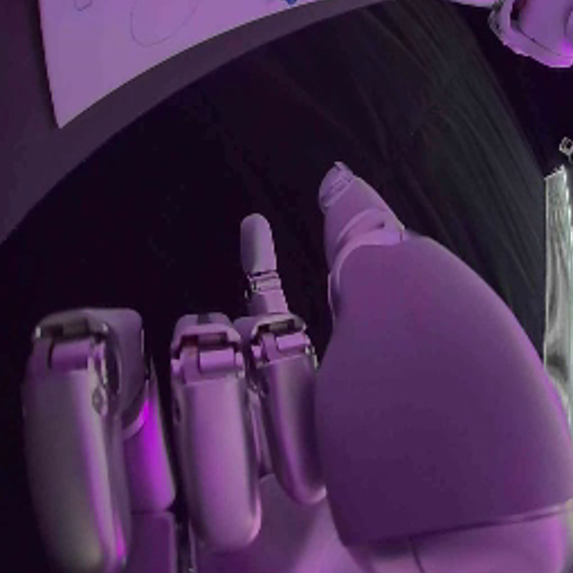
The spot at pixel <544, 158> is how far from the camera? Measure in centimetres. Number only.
202.1
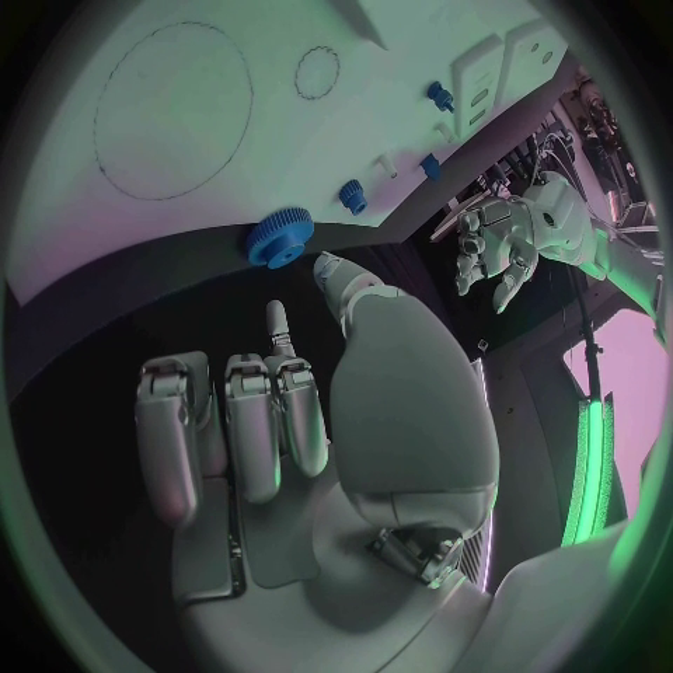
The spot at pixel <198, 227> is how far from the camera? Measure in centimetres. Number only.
8.9
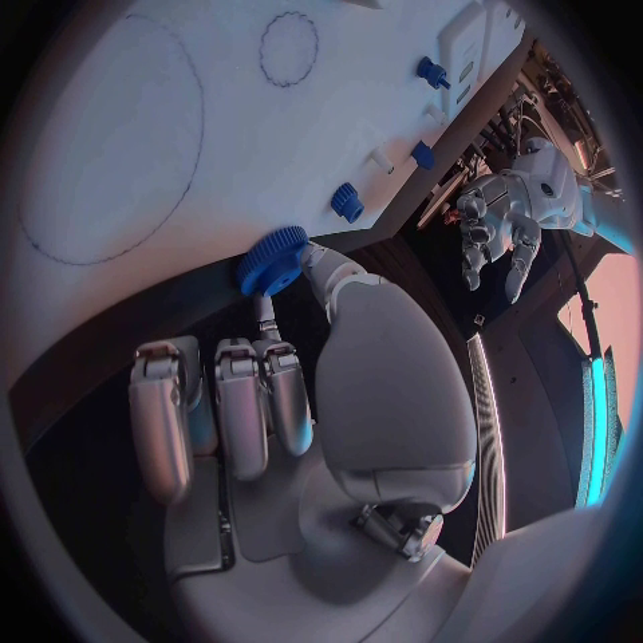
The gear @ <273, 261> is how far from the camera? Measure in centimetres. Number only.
12.4
